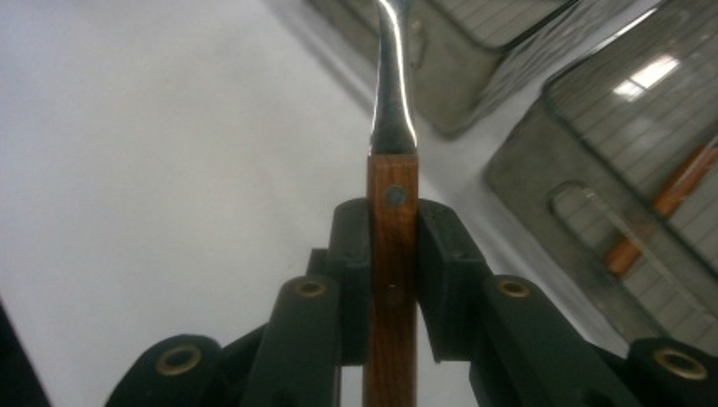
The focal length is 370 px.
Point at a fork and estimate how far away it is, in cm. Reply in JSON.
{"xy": [392, 221], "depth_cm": 8.4}
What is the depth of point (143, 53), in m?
0.23
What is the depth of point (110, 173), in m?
0.21
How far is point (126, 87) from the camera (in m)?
0.23
